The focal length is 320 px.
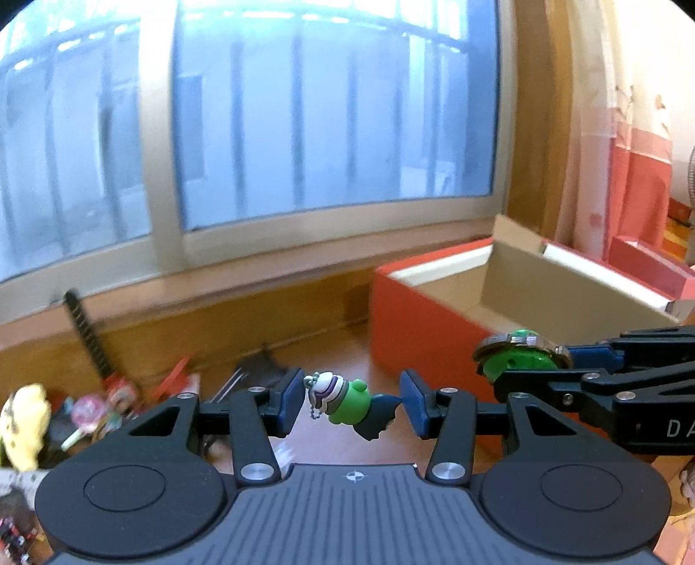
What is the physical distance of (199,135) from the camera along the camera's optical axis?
14.84 inches

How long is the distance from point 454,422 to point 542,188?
2.404 feet

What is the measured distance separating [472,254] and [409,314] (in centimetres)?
18.6

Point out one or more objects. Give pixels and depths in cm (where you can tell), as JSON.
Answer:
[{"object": "black strap", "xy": [87, 335], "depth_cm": 23.2}, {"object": "small green figure keychain", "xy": [348, 402], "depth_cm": 14.6}, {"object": "red box", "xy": [417, 326], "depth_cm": 32.1}, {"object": "yellow plush", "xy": [24, 424]}]

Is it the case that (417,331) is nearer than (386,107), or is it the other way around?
(417,331)

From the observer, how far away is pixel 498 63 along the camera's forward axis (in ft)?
1.771

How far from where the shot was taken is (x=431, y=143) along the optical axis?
1.891ft

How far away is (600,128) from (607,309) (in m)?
0.486

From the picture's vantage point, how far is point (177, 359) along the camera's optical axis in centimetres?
35.3

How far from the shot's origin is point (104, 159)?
338 millimetres

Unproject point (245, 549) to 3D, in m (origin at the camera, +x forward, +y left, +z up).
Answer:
(0.035, 0.016, -0.037)

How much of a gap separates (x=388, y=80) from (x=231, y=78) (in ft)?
0.896

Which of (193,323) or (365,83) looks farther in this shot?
(365,83)

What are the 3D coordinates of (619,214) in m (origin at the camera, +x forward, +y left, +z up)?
(0.661, -0.740, 0.233)

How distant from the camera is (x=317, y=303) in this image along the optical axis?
42.9 centimetres

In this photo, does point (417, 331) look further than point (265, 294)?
No

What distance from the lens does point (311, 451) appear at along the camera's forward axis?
0.281 metres

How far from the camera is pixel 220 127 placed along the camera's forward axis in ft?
1.272
